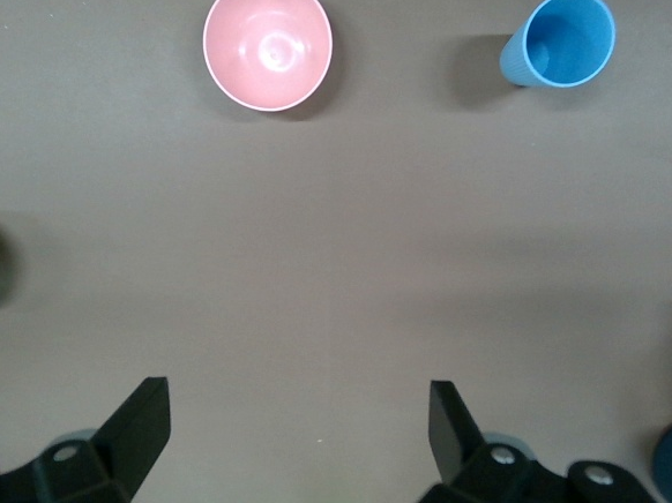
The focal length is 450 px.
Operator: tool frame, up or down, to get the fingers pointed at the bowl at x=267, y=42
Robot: up
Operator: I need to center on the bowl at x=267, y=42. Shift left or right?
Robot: left
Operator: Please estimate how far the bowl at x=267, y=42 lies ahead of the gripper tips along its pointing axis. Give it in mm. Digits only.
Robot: 369
